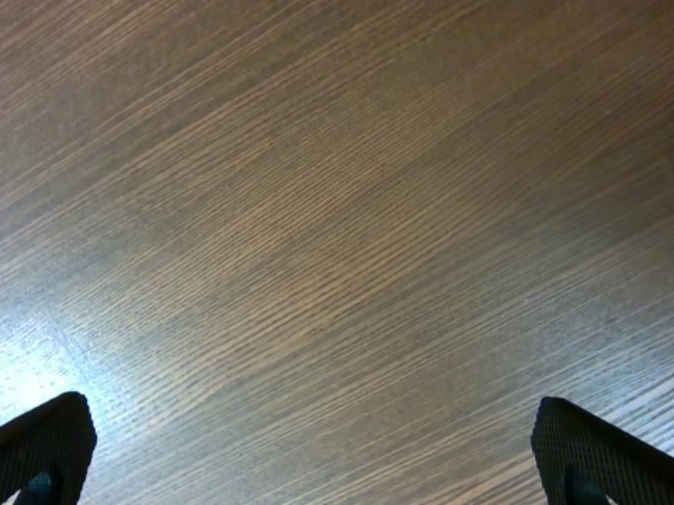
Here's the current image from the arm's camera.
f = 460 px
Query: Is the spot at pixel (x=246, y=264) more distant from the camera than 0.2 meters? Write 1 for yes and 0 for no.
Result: 1
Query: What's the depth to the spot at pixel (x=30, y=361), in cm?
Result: About 26.3 centimeters
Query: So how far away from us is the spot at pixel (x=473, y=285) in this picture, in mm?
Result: About 254 millimeters
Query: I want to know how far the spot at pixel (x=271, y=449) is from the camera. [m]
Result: About 0.260 meters
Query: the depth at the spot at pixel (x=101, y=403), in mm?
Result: About 262 millimeters
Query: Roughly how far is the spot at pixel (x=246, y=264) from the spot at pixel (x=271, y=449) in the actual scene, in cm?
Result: About 10.8 centimeters
